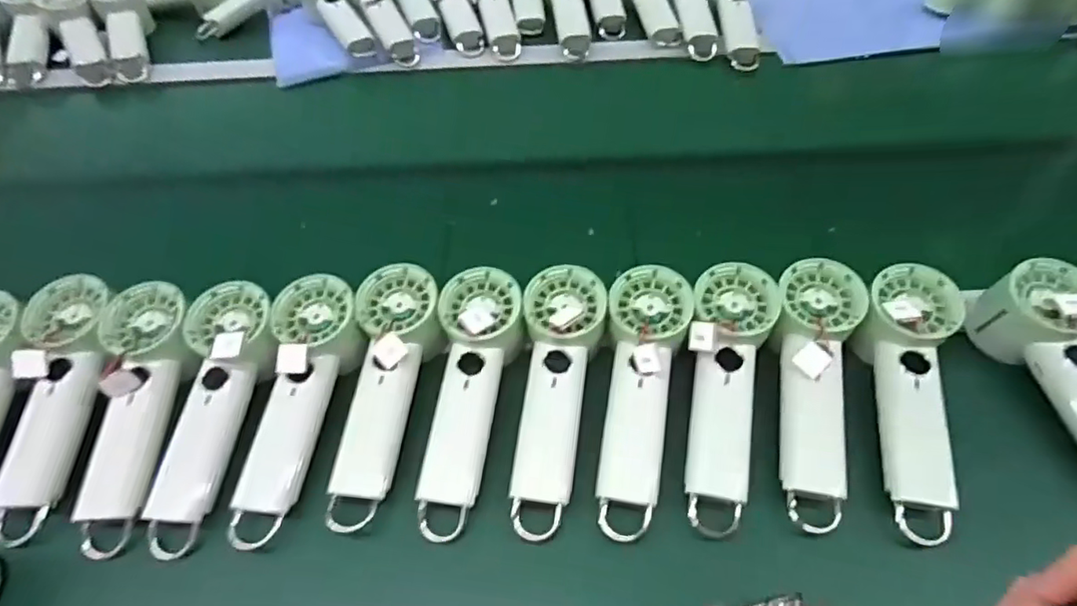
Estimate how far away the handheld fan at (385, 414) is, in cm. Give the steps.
Edge pixels: (400, 263), (359, 530)
Real size ~ 20.4 cm
Size in the image = sqrt((400 - 359)**2 + (530 - 263)**2) = 270 px
Focal length ~ 580 px
Distance = focal length * real size / size in the image = 580 * 20.4 / 270 = 43.8 cm
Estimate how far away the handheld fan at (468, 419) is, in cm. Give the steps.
Edge pixels: (486, 266), (452, 541)
Real size ~ 21.0 cm
Size in the image = sqrt((486 - 452)**2 + (541 - 266)**2) = 277 px
Distance = focal length * real size / size in the image = 580 * 21.0 / 277 = 44.0 cm
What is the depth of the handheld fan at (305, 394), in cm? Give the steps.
Edge pixels: (321, 273), (263, 546)
Real size ~ 21.1 cm
Size in the image = sqrt((321 - 263)**2 + (546 - 273)**2) = 279 px
Distance = focal length * real size / size in the image = 580 * 21.1 / 279 = 43.9 cm
